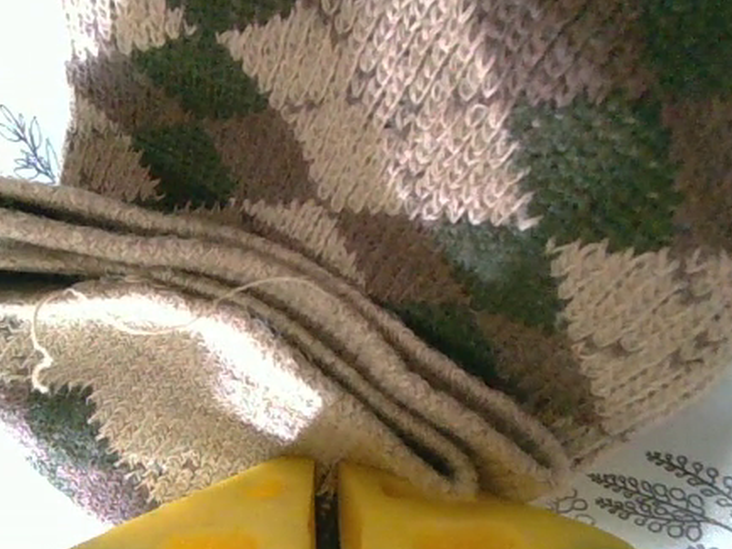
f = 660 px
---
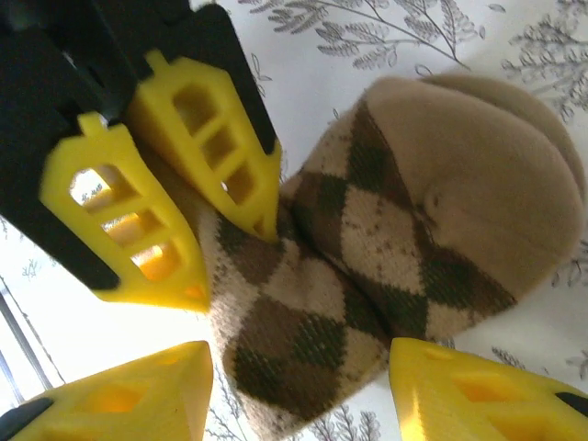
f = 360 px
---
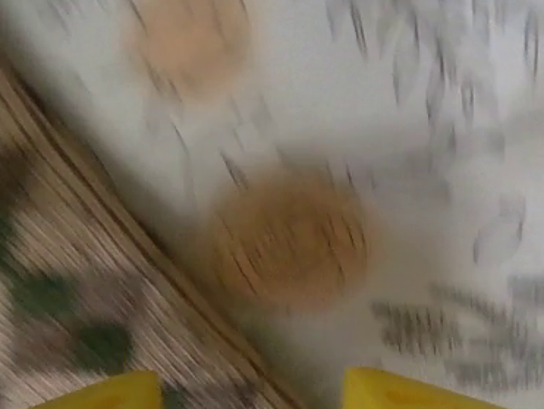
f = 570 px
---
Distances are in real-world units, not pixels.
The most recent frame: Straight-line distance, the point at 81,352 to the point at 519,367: 7.9cm.
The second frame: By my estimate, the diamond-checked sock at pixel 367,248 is 10.5cm from the camera.
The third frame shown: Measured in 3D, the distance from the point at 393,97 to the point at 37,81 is 5.9cm.
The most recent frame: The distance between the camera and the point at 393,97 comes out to 8.8cm.
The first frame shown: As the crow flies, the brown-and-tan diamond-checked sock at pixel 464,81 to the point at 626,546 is 4.8cm.
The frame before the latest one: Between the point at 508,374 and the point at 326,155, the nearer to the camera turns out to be the point at 508,374.
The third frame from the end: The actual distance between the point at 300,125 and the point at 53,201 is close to 3.2cm.
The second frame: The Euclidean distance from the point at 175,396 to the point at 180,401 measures 0.3cm.
